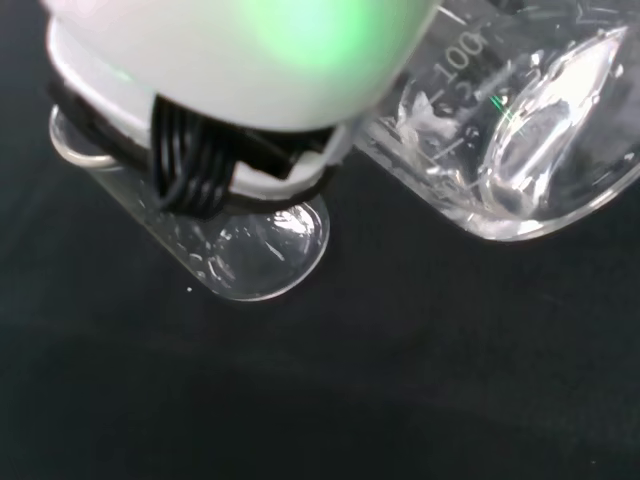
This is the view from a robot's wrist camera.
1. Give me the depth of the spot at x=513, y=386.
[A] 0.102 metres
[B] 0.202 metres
[B]
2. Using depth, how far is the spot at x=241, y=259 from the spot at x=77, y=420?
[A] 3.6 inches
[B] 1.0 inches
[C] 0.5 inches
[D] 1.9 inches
[A]
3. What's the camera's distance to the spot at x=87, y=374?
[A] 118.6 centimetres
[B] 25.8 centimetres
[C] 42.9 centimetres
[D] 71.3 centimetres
[B]
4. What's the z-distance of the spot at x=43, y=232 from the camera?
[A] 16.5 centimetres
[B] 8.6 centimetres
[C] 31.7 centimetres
[C]
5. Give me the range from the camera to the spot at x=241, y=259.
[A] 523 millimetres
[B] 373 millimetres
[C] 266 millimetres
[C]
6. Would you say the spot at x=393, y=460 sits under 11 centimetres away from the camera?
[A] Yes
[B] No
[B]
